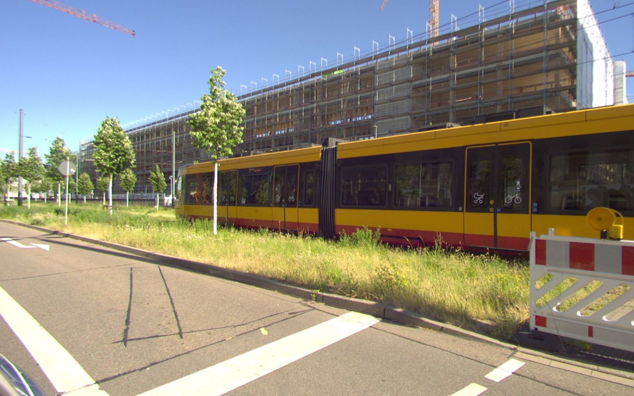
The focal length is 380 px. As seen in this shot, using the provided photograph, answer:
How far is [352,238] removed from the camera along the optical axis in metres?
10.0

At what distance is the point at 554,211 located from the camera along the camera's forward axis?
7808 millimetres

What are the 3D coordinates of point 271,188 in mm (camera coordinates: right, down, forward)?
(-1784, -375, 15054)

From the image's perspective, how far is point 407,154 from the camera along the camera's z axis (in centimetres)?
1058

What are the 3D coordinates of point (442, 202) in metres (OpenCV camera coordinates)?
(3.31, 0.12, 9.92)

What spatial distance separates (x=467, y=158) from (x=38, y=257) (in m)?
10.3

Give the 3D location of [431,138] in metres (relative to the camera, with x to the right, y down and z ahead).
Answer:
(3.03, -1.52, 9.94)

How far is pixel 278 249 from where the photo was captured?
935 cm

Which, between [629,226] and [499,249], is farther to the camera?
[499,249]

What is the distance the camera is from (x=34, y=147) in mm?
33906

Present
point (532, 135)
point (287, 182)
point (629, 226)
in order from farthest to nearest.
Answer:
point (287, 182)
point (532, 135)
point (629, 226)

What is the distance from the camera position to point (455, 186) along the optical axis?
389 inches

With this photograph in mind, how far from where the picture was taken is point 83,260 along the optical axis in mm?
8495

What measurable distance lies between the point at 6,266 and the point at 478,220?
1015 cm

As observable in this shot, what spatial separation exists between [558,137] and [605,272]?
2754 mm

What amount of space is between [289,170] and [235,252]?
563 cm

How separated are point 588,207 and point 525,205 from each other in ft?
3.90

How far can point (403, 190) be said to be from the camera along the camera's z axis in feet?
35.6

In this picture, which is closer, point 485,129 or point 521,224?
point 521,224

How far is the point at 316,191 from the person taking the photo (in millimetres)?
13004

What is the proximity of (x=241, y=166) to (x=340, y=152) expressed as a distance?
583cm

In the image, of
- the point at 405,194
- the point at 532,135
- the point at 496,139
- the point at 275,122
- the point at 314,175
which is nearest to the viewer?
the point at 532,135
